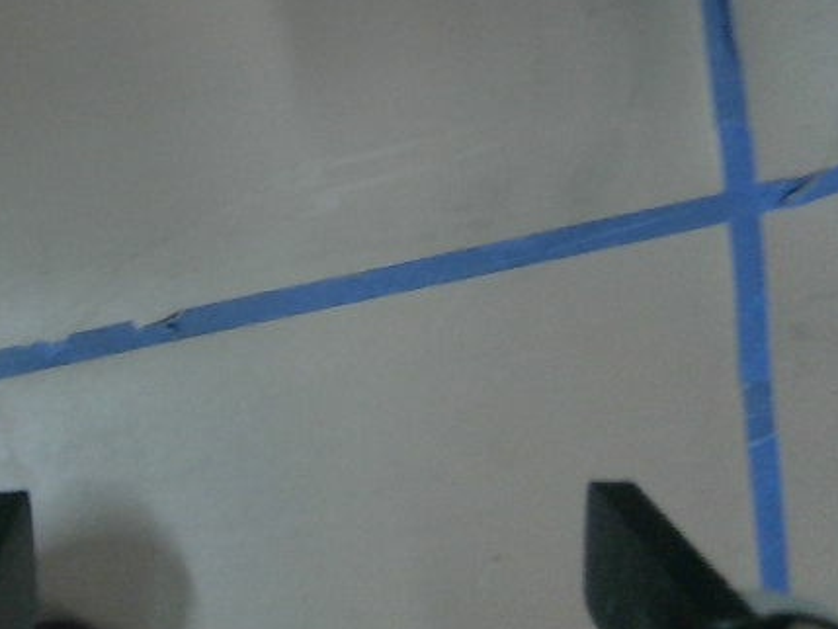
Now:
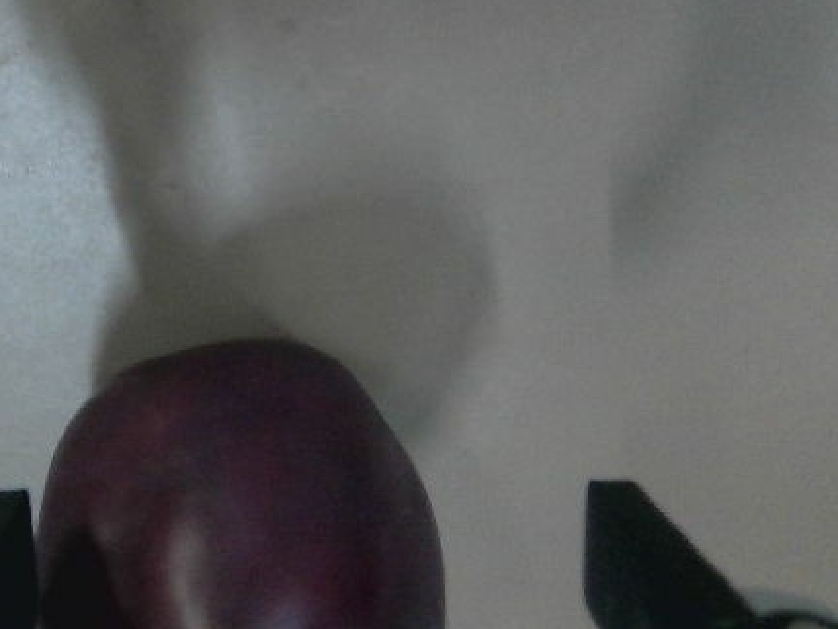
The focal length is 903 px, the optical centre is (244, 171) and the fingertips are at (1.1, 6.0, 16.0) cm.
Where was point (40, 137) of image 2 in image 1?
out of view
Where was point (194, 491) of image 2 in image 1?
out of view
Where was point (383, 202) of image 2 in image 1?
[119, 537]
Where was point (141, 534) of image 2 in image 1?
out of view
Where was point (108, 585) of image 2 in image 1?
out of view
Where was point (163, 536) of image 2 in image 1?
out of view
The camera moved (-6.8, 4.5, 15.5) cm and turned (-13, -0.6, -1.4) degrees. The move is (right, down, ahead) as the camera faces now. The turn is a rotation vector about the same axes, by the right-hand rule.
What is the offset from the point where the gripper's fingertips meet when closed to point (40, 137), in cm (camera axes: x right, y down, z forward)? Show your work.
Same point in image 1: out of view, so can't triangulate
Depth ≈ 16.3 cm
Right of the camera = (x - centre x) · depth / focal length = (40 - 244) · 16.3 / 903 = -3.7 cm
Down from the camera = (y - centre y) · depth / focal length = (137 - 171) · 16.3 / 903 = -0.6 cm
Offset = (right, down, depth) - fingertips = (-3.7, -0.6, 16.3) - (1.1, 6.0, 16.0) = (-4.8, -6.6, 0.3) cm
Between the fingers? no
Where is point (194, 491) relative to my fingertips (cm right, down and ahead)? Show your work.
Same point in image 1: out of view, so can't triangulate
Depth ≈ 14.4 cm
Right of the camera = (x - centre x) · depth / focal length = (194 - 244) · 14.4 / 903 = -0.8 cm
Down from the camera = (y - centre y) · depth / focal length = (491 - 171) · 14.4 / 903 = 5.1 cm
Offset = (right, down, depth) - fingertips = (-0.8, 5.1, 14.4) - (1.1, 6.0, 16.0) = (-1.9, -0.9, -1.6) cm
Between the fingers? maybe
